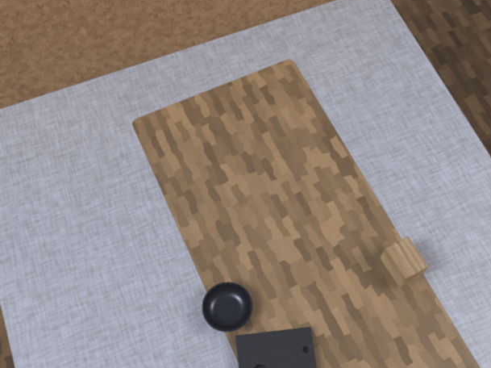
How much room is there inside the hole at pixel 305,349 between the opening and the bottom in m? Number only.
0.006

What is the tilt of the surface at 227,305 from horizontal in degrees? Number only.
0

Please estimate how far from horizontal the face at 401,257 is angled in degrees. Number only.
0

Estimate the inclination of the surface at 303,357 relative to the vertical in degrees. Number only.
90

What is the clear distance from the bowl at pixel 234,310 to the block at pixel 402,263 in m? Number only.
0.222

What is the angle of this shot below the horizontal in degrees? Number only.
64

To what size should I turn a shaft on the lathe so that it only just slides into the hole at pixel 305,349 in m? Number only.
0.010

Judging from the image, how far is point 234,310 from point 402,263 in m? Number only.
0.273

